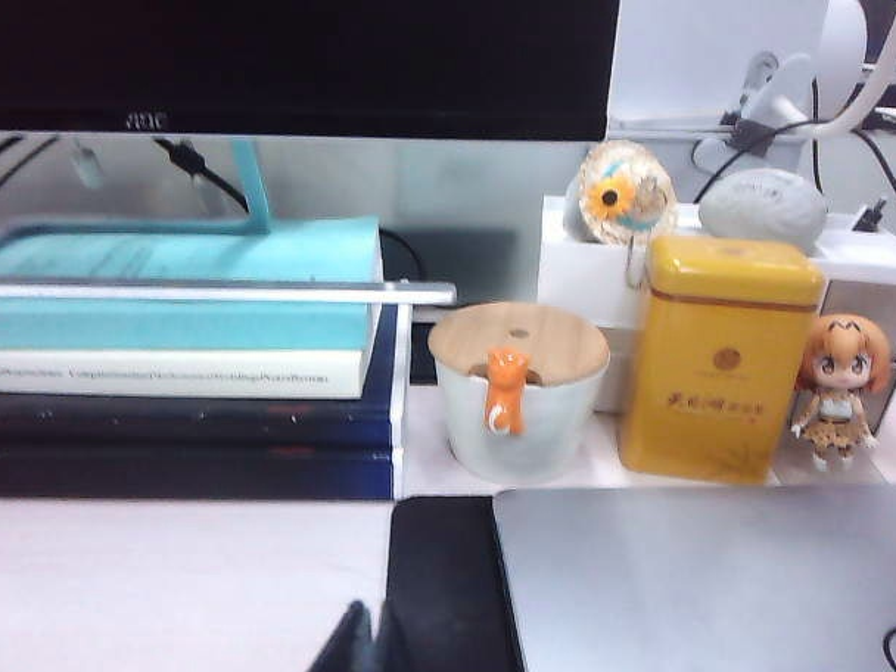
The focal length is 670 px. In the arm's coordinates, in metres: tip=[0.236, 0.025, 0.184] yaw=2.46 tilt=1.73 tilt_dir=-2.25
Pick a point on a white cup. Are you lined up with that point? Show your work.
White cup: pixel (518, 392)
Where the gripper would land if it went straight down: below the picture
Gap right in the picture: about 0.043 m
Gap up in the picture: about 0.232 m
Picture right, in the arm's axes = (cos(yaw), sin(yaw)) = (cos(2.46), sin(2.46)) = (-0.777, 0.630)
Picture up, in the arm's axes = (-sin(yaw), cos(yaw)) = (-0.630, -0.777)
Move = gap right * picture right + gap up * picture up = 0.043 * (-0.777, 0.630) + 0.232 * (-0.630, -0.777) = (-0.180, -0.153) m
New position = tip + move = (0.236, 0.025) + (-0.180, -0.153) = (0.056, -0.128) m
Distance to move = sqrt((-0.180)^2 + (-0.153)^2) = 0.236 m
Lined up (within 0.02 m)? 0.236 >= 0.02, so no
